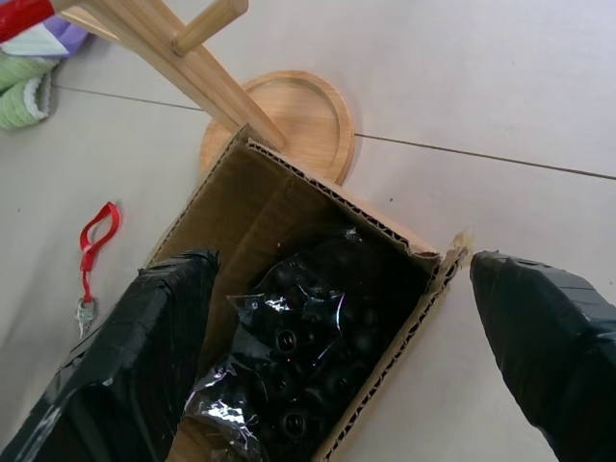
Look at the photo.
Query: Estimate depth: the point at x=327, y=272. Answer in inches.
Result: 7.7 in
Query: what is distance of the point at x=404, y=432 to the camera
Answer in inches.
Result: 8.1 in
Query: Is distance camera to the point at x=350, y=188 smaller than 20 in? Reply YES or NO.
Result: YES
